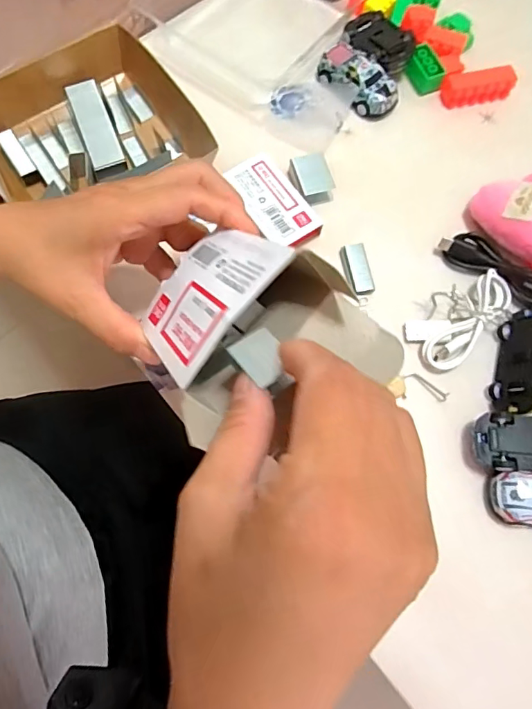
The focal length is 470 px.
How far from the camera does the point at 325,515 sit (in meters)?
0.111

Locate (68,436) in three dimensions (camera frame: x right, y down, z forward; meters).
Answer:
(-0.186, 0.077, 0.429)

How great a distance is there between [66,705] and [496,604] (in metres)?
0.212

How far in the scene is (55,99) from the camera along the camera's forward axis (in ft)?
1.130

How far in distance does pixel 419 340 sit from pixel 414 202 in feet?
0.348

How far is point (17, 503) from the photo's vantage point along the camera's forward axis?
12.86 inches

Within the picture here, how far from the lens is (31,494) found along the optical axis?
338 mm

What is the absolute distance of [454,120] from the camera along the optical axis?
0.363 meters

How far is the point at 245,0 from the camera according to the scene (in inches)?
15.11

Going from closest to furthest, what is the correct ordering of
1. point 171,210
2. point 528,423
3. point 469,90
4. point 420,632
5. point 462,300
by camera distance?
point 171,210, point 420,632, point 528,423, point 462,300, point 469,90

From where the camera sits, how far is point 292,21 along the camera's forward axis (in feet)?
1.273

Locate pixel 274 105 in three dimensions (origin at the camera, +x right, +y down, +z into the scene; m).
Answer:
(0.005, -0.188, 0.360)

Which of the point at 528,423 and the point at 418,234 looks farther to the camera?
the point at 418,234

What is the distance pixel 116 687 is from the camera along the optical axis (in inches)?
7.66

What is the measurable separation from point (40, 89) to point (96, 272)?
20.7cm

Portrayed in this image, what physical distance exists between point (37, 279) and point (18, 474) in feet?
0.639

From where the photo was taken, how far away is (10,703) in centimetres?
21.1

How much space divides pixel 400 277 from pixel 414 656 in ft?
0.704

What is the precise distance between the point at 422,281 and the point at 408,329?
0.036m

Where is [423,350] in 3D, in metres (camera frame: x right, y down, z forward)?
(0.095, -0.002, 0.300)

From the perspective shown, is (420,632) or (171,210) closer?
(171,210)

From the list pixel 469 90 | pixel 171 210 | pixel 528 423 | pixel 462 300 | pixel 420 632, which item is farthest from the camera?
pixel 469 90

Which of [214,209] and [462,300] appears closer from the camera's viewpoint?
[214,209]
